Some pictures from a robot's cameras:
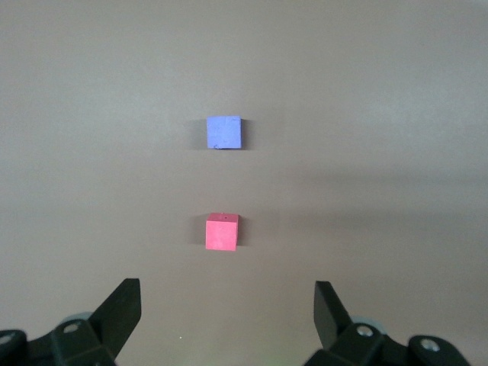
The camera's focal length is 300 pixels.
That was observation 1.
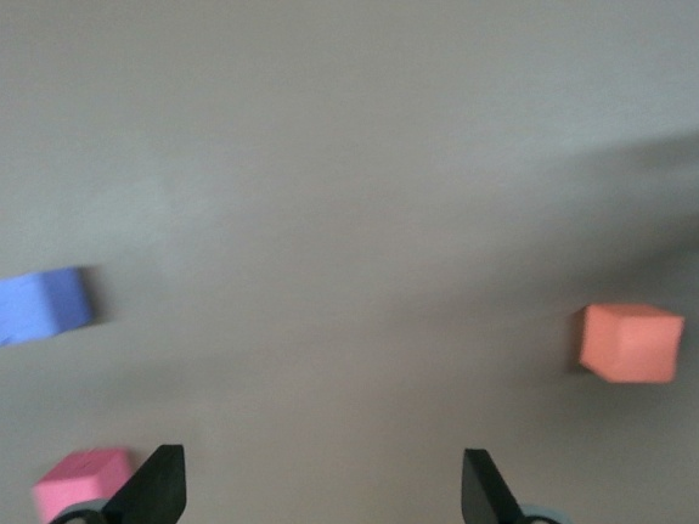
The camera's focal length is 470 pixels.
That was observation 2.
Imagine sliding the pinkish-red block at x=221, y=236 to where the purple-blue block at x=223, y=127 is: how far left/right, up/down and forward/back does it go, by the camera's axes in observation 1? right 6 mm, up 207 mm, back 34 mm
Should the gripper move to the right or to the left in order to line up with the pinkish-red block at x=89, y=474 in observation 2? left
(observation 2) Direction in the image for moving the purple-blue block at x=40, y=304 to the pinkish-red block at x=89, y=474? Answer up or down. down
